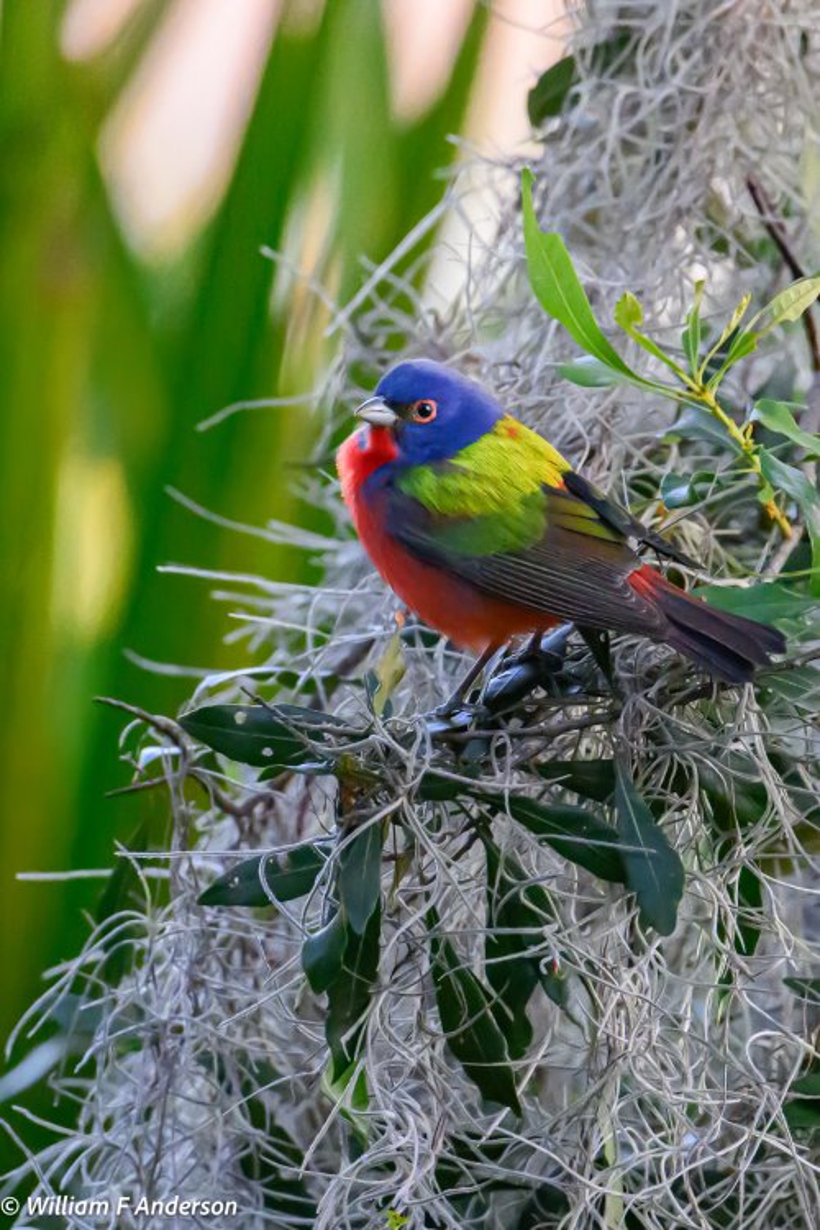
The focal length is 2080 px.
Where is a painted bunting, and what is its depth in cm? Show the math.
Location: (512, 530)
Edges: (351, 435), (751, 674)
Apparent size = √((751 − 351)² + (674 − 435)²) = 466 px
Real size ≈ 11.9 cm
Distance = focal length × real size ÷ apparent size = 2080 × 11.9 ÷ 466 = 53.1 cm
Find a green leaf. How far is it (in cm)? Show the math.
Location: (517, 945)
Edges: (494, 842), (525, 1050)
Apparent size = √((525 − 494)² + (1050 − 842)²) = 210 px
Real size ≈ 4.9 cm
Distance = focal length × real size ÷ apparent size = 2080 × 4.9 ÷ 210 = 48.5 cm
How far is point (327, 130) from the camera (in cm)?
66.4
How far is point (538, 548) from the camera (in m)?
0.521
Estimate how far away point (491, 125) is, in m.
0.681
